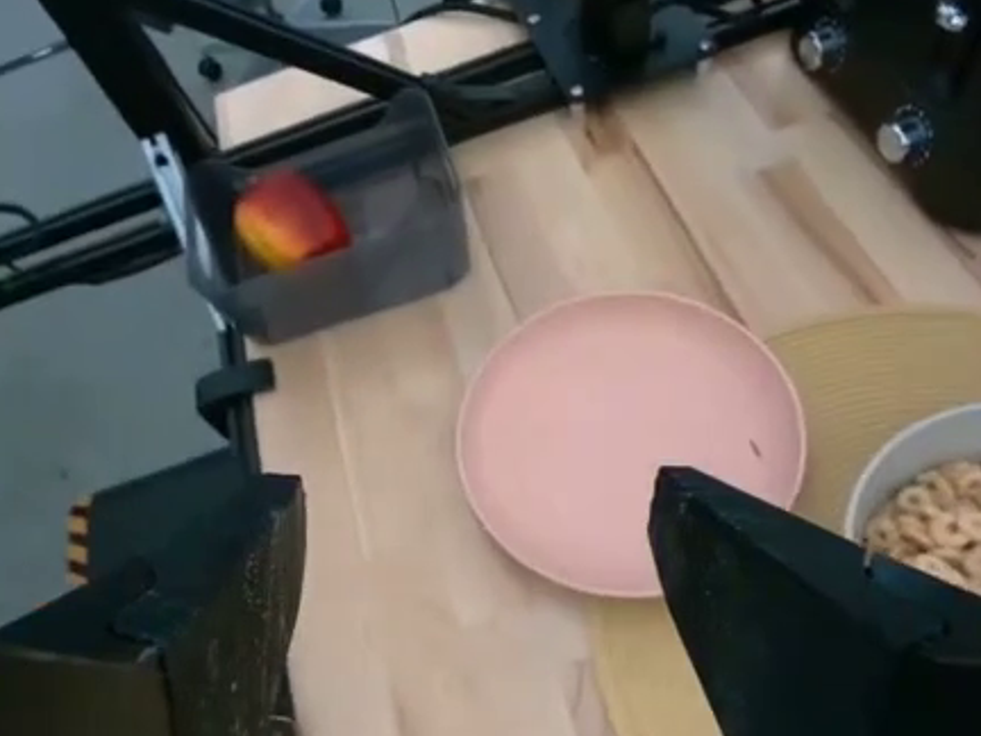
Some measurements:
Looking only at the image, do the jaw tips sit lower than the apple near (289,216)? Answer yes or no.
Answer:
Yes.
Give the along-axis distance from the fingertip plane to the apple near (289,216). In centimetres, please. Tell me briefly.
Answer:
Something like 43.0 centimeters.
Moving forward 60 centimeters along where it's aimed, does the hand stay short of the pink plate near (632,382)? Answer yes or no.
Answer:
no
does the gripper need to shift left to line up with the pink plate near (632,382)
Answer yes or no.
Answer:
no
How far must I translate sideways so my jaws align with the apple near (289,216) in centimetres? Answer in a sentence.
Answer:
That's 10.1 centimeters left.
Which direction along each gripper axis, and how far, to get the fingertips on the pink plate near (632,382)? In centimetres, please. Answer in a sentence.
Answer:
Move the gripper 12.8 centimeters right, 12.3 centimeters down and 34.2 centimeters forward.
